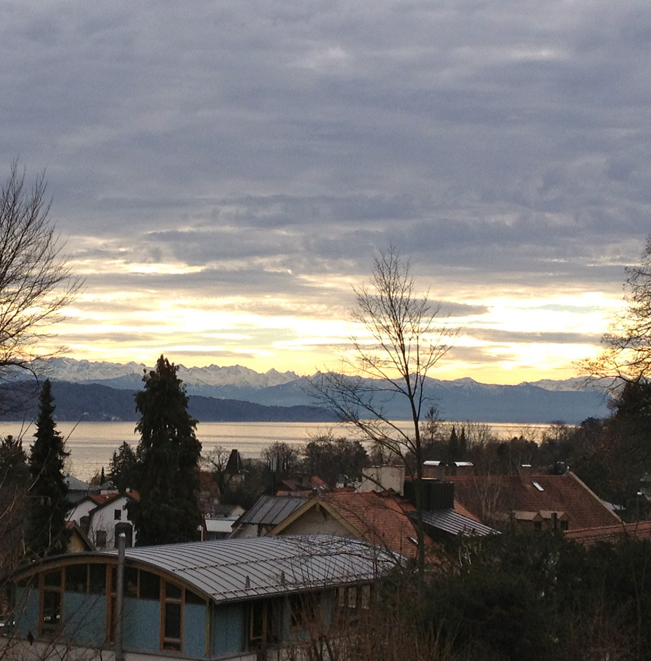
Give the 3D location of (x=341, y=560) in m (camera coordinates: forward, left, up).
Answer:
(29.33, -0.47, -6.72)

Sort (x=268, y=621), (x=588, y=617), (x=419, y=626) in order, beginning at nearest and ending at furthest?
(x=419, y=626) → (x=588, y=617) → (x=268, y=621)

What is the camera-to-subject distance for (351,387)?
70.7ft

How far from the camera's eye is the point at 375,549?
18.8m

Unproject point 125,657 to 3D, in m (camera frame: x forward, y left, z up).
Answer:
(27.28, 5.43, -8.88)

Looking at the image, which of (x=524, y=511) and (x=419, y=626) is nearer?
(x=419, y=626)

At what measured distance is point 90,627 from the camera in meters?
28.4

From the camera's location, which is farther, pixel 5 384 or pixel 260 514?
pixel 260 514

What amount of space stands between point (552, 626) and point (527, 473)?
49.2m

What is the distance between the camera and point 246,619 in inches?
1067

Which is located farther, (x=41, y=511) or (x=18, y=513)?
(x=41, y=511)

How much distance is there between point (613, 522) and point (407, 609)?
38.7m

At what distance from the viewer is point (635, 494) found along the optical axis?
109 feet

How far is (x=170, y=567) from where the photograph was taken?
26641 millimetres

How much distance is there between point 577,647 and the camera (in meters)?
16.6

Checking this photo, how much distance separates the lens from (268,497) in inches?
1826

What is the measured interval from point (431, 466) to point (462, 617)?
5772 cm

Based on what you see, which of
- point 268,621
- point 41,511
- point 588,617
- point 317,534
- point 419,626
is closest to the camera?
point 419,626

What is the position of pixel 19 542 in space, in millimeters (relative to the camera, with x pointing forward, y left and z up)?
(10734, 3270, -2268)

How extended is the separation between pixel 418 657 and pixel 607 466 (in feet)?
73.6

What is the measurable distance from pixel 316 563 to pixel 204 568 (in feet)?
11.2

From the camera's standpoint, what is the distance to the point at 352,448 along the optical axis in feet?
90.4

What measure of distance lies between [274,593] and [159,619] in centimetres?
342
